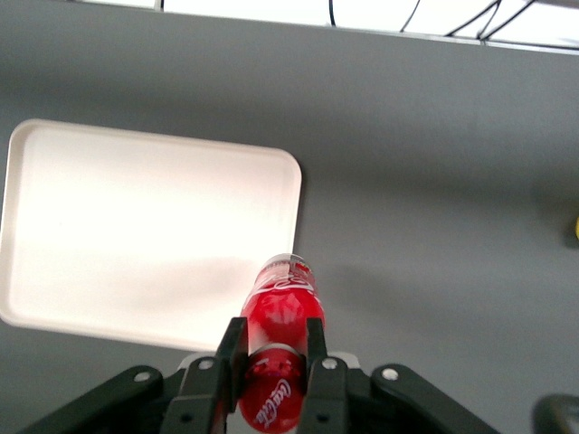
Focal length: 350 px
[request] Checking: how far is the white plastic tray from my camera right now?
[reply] around 453 millimetres
